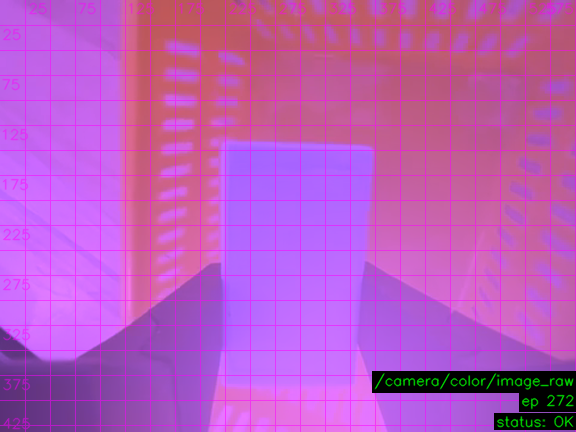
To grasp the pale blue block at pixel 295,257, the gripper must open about 0.033 meters.
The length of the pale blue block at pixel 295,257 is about 0.058 meters.
